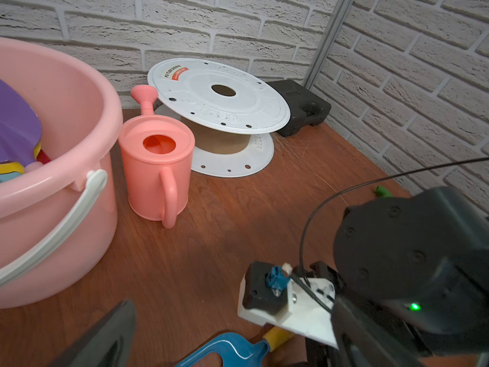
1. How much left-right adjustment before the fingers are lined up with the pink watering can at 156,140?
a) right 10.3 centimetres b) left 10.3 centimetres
b)
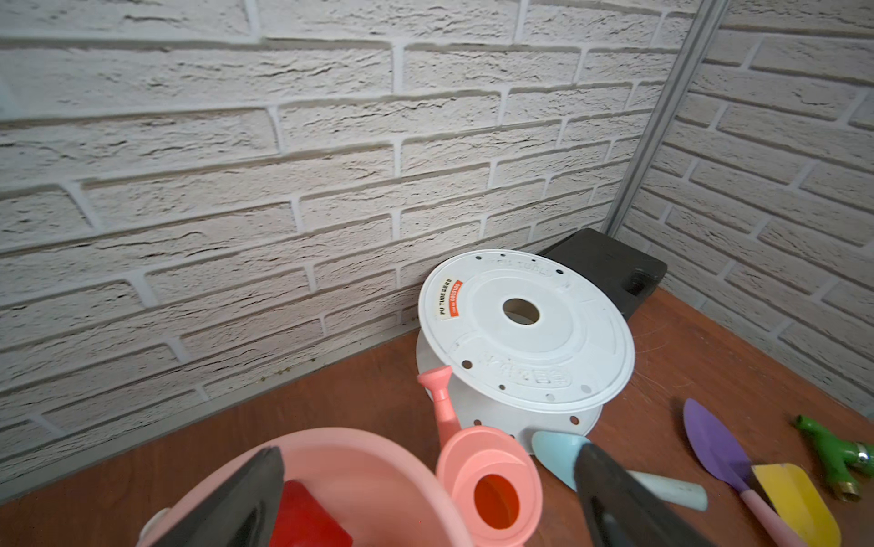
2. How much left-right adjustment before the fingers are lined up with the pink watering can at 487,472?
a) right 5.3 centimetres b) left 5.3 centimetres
a)
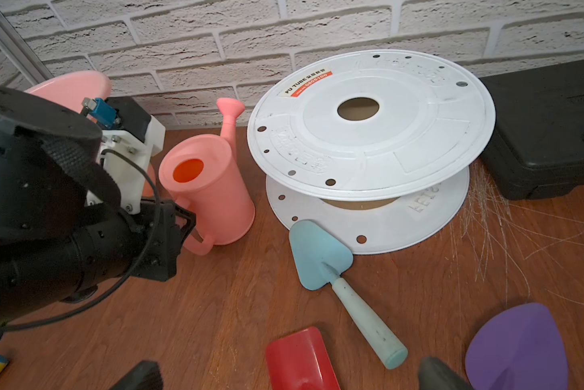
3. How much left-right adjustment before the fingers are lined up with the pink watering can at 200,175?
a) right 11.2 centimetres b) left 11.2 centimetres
b)
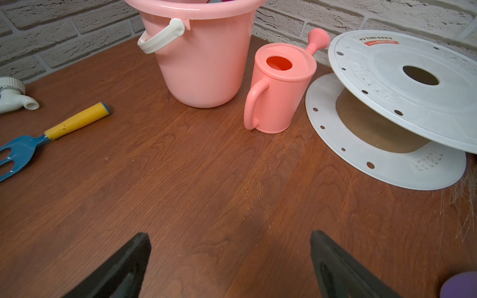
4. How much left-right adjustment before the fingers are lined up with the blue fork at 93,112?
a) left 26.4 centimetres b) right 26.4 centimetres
a)
